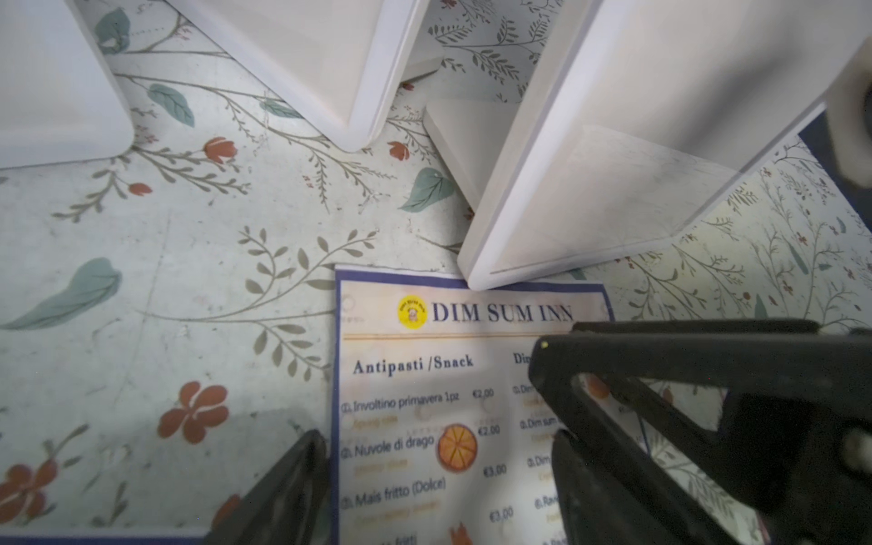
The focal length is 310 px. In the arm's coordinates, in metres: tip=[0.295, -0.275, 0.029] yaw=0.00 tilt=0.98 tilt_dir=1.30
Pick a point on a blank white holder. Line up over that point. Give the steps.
Blank white holder: at (670, 89)
Going straight down, the gripper lands at: (418, 443)
Error right in the picture ~ 0.047 m
Error up in the picture ~ 0.090 m
Picture right, in the arm's axes = (cos(yaw), sin(yaw)) = (cos(0.00), sin(0.00)) = (1.000, 0.000)
Picture up, in the arm's axes = (-sin(yaw), cos(yaw)) = (0.000, 1.000)
Move = error right * picture right + error up * picture up = 0.047 * (1.000, 0.000) + 0.090 * (0.000, 1.000) = (0.047, 0.090) m
Goal = tip + move = (0.295, -0.275) + (0.047, 0.090) = (0.342, -0.185) m
Length of the move = sqrt(0.047**2 + 0.090**2) = 0.102 m
Lined up to begin with (within 0.02 m)? 0.102 >= 0.02, so no
